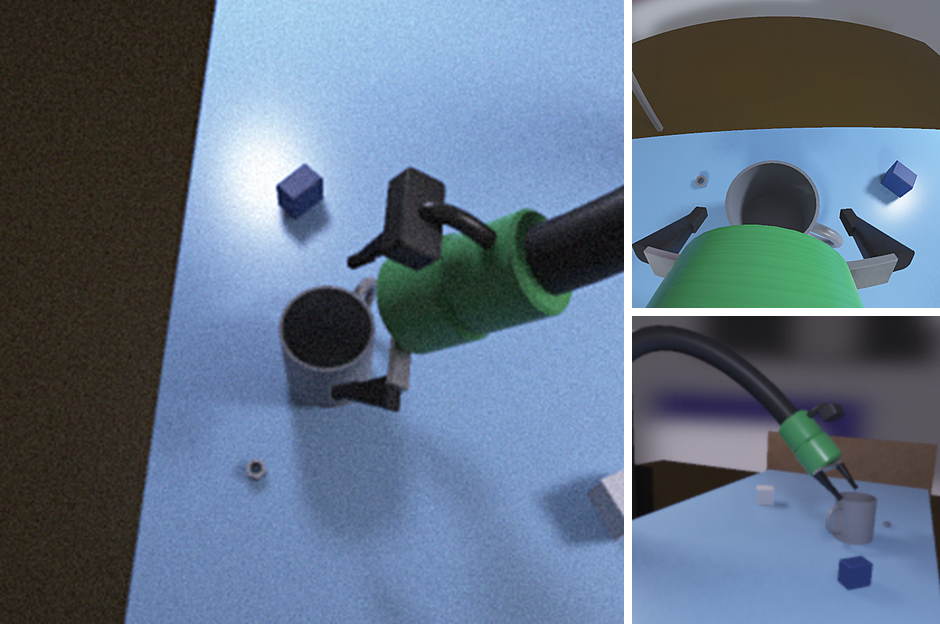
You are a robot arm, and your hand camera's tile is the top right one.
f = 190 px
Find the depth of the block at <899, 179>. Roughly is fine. About 9 inches.
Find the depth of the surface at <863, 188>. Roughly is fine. About 10 inches.
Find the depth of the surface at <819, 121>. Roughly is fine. About 61 inches.
